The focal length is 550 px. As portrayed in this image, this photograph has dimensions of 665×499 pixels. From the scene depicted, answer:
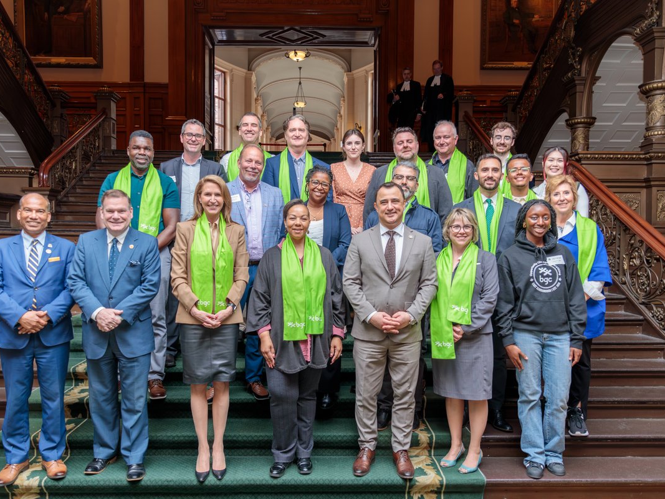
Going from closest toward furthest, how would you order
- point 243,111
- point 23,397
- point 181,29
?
point 23,397, point 181,29, point 243,111

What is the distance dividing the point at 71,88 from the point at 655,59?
387 inches

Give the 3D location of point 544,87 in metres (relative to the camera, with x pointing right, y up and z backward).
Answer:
(2.94, 2.24, -7.70)

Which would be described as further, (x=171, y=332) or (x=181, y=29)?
(x=181, y=29)

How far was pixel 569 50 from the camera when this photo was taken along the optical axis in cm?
702

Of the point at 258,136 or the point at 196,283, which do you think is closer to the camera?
the point at 196,283

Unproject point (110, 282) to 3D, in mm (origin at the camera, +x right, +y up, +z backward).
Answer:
(-1261, -185, -3078)

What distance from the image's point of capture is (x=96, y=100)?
341 inches

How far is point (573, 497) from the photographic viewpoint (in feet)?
10.9

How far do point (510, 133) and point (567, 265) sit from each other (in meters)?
1.39

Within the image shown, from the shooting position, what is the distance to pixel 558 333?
10.6 feet

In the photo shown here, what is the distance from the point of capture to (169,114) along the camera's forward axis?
10459 mm

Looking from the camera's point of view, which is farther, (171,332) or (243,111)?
(243,111)

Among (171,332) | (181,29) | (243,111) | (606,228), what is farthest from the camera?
(243,111)

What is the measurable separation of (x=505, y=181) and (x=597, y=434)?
1.83 metres

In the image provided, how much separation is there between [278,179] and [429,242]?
132 cm

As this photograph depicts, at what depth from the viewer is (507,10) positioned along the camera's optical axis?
10672mm

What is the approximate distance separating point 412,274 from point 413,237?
23cm

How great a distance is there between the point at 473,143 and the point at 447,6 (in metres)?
4.01

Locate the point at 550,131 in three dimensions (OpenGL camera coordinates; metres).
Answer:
(3.36, 1.82, -8.59)

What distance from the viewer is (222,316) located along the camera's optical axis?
10.1ft

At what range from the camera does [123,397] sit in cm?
313

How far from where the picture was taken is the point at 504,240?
3639 mm
